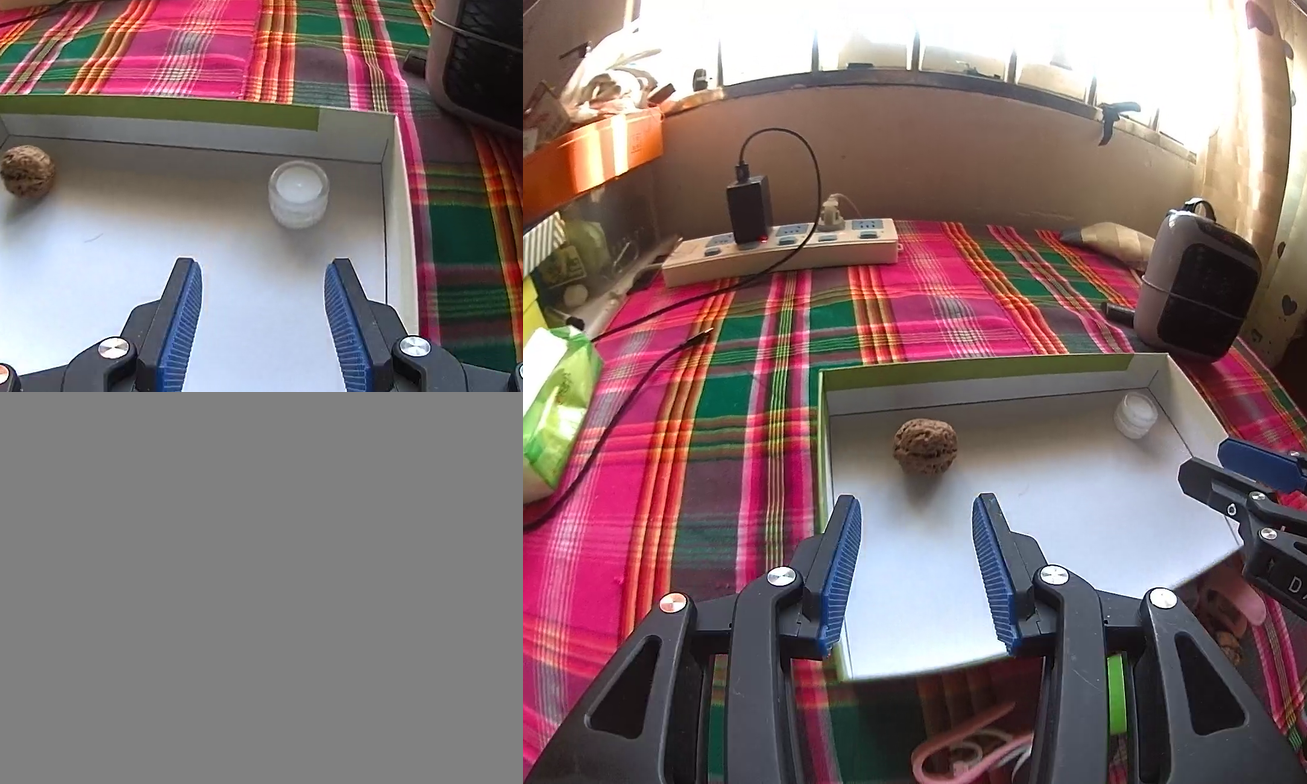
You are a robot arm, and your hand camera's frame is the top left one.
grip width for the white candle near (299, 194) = 1.0 in
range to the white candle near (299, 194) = 6.9 in
